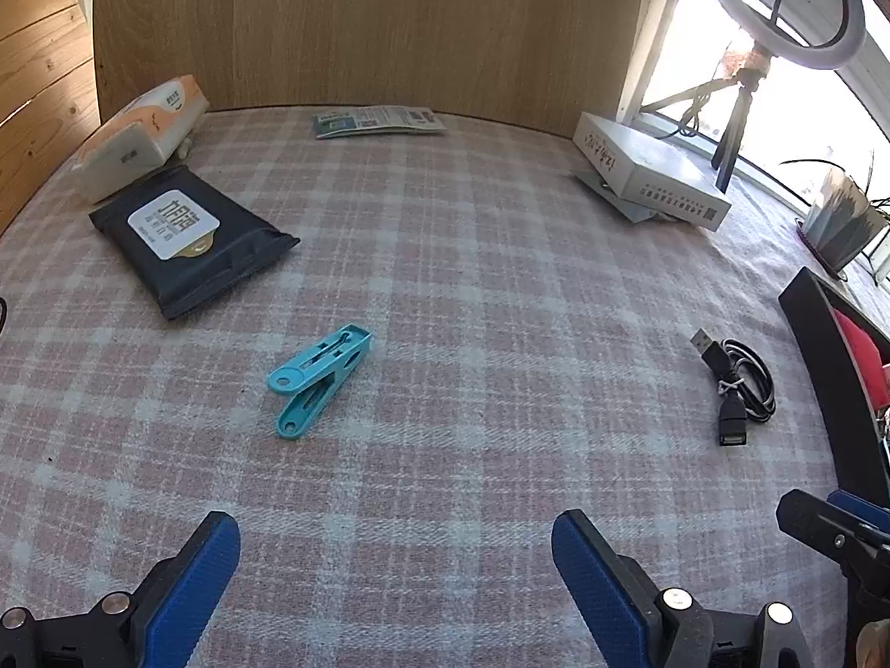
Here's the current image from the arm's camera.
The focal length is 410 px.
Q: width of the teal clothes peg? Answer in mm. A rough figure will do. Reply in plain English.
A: A grasp on the teal clothes peg requires a jaw opening of about 23 mm.
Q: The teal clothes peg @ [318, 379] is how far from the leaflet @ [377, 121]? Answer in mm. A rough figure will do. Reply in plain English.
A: Straight-line distance, the leaflet to the teal clothes peg: 246 mm.
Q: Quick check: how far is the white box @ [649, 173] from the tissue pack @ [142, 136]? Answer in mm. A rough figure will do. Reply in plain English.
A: Between the white box and the tissue pack, the distance is 354 mm.
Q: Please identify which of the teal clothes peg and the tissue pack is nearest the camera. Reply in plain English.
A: Weighing the teal clothes peg against the tissue pack for camera distance, the nearer is the teal clothes peg.
